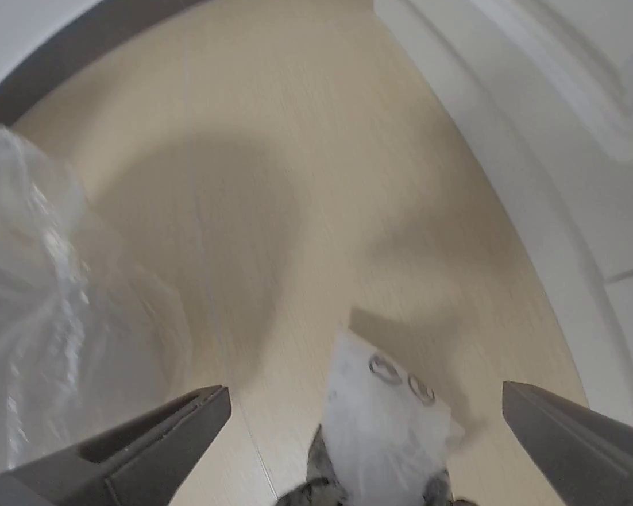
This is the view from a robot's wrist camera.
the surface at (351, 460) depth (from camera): 0.138 m
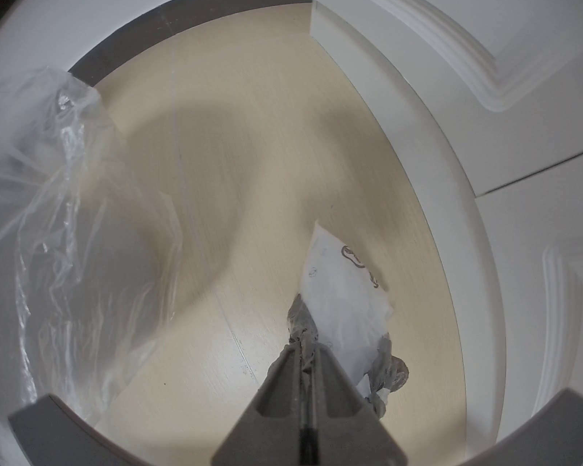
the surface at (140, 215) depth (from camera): 0.200 m
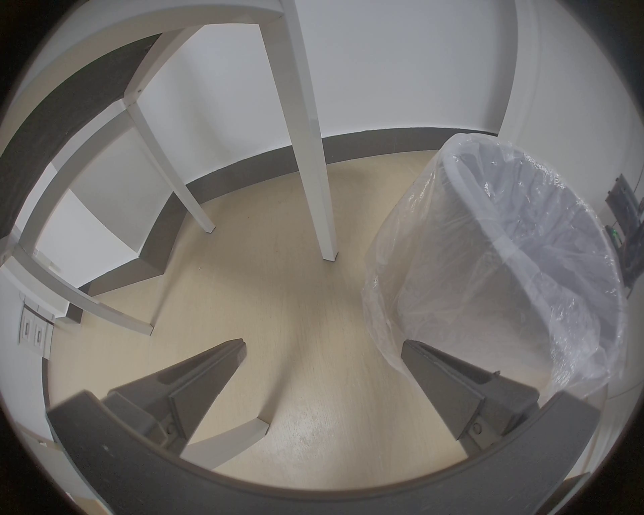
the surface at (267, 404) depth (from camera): 0.217 m
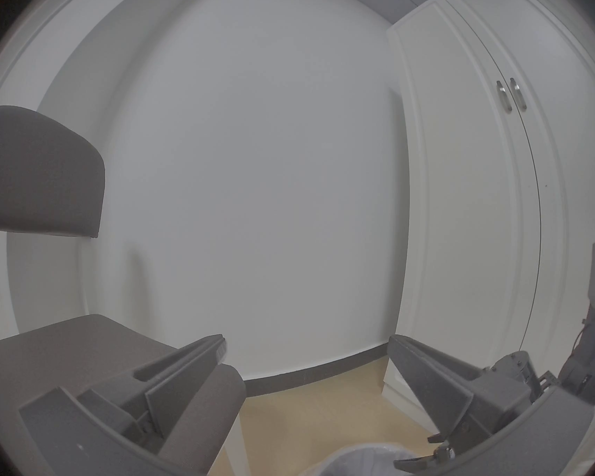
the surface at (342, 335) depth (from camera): 0.704 m
